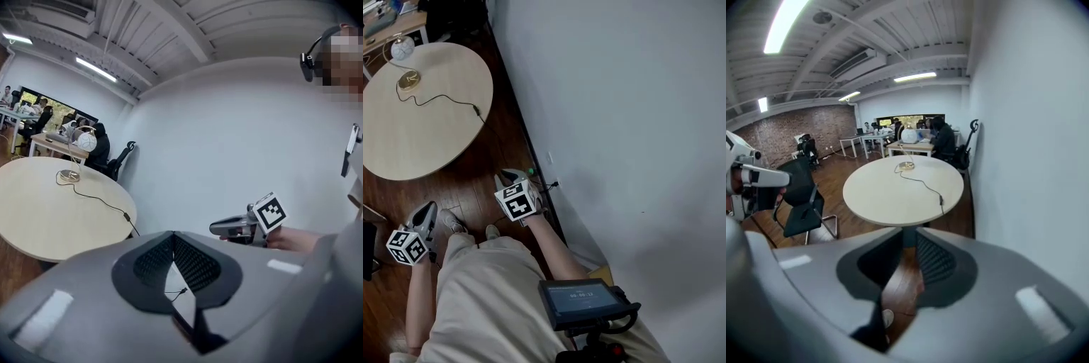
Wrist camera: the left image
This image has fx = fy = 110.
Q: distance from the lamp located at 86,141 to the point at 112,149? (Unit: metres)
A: It's about 2.898 metres.
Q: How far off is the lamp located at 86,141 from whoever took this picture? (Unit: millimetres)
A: About 469 millimetres.
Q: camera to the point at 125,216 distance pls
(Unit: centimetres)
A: I'd estimate 56.6 centimetres.
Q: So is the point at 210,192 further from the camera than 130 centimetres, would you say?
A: nope
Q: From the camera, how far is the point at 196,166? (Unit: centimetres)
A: Somewhere near 92.7 centimetres.
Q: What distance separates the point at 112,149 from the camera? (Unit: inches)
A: The camera is 110.7 inches from the point at 112,149.
